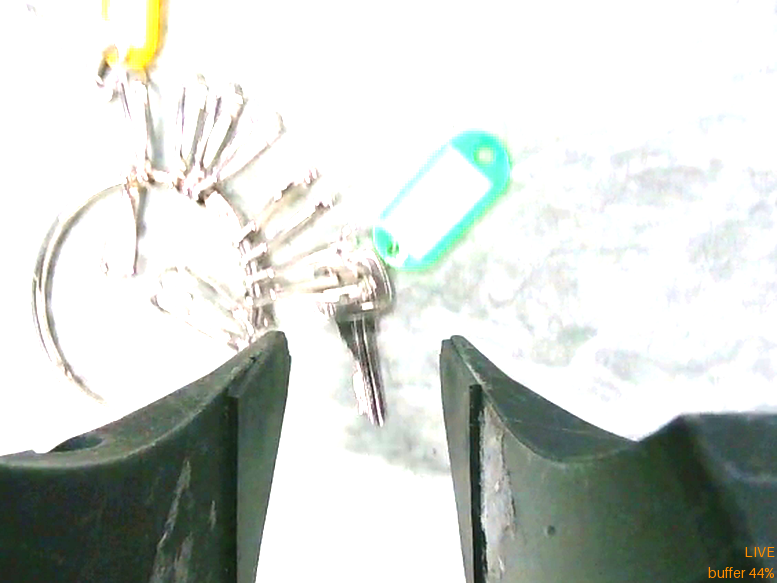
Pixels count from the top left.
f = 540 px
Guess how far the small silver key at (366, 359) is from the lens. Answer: 167mm.
